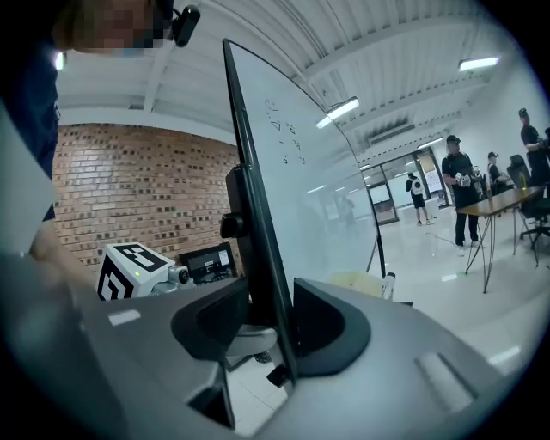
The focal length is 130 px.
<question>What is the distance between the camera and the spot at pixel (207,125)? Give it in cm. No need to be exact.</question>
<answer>136 cm</answer>
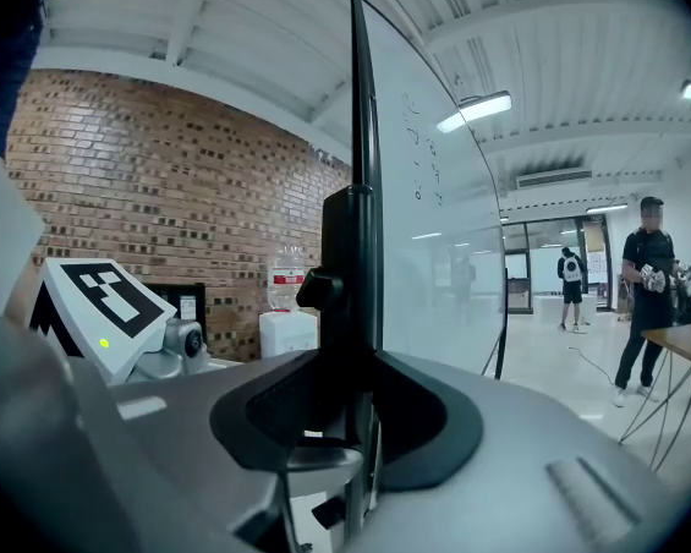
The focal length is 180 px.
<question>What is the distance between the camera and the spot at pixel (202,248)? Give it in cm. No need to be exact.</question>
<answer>92 cm</answer>
